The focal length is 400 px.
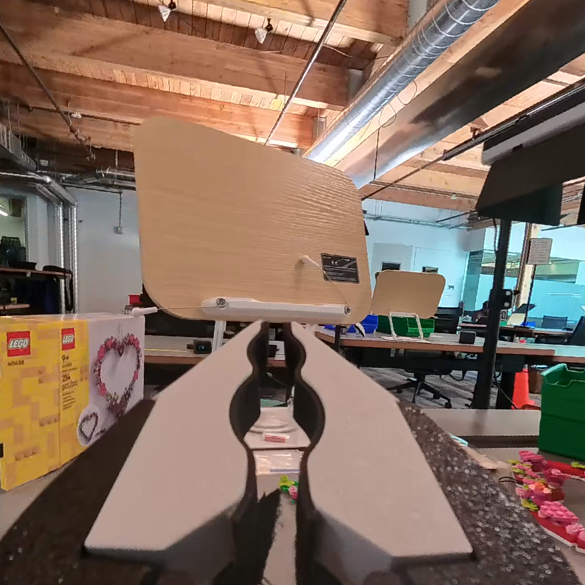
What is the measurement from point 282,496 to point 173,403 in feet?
0.95

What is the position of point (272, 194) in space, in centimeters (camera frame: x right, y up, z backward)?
(-2.8, 11.7, -55.6)

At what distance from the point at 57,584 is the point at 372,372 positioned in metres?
4.96

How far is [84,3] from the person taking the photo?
4119 mm

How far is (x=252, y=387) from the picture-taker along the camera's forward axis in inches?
3.99

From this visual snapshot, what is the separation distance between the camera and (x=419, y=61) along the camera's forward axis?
3.22 metres

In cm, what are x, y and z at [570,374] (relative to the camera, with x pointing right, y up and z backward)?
(45.8, -14.7, -66.3)

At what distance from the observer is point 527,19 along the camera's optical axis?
293.9cm

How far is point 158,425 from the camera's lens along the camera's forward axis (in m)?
0.08

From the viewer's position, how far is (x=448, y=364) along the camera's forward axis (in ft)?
6.87

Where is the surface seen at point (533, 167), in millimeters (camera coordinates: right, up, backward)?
(326, 157, -600)

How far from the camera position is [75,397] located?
377mm

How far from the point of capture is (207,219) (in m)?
0.49

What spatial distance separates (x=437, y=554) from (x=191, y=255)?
1.422ft

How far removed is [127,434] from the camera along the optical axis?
0.263 ft
